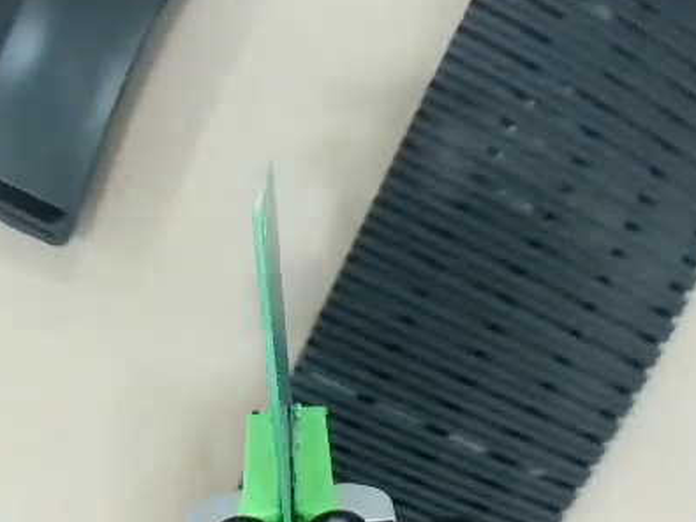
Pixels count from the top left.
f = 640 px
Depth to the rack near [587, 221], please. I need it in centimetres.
31.6 centimetres
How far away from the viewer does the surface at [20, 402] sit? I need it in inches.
13.9 inches
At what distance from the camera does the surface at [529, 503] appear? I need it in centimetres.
34.0 centimetres
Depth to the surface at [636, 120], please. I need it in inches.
12.1 inches
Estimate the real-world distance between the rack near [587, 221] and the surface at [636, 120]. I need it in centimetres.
6.0 centimetres
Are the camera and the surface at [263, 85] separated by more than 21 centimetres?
yes
